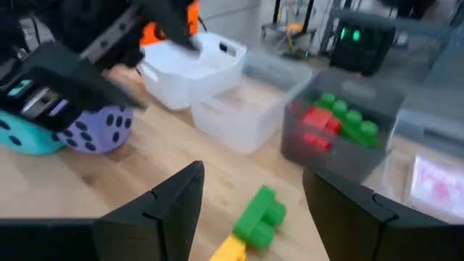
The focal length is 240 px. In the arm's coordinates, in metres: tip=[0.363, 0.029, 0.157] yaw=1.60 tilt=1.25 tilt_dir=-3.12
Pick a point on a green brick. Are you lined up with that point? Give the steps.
Green brick: pixel (263, 216)
Where the gripper would land if it went straight down: below the picture
Error right in the picture ~ 0.027 m
Error up in the picture ~ 0.071 m
Picture right, in the arm's axes = (cos(yaw), sin(yaw)) = (cos(1.60), sin(1.60)) = (-0.029, 1.000)
Picture up, in the arm's axes = (-sin(yaw), cos(yaw)) = (-1.000, -0.029)
Move = error right * picture right + error up * picture up = 0.027 * (-0.029, 1.000) + 0.071 * (-1.000, -0.029) = (-0.072, 0.025) m
Goal = tip + move = (0.363, 0.029) + (-0.072, 0.025) = (0.291, 0.054) m
Distance to move = sqrt((-0.072)**2 + 0.025**2) = 0.076 m
Lined up (within 0.02 m)? 0.076 >= 0.02, so no
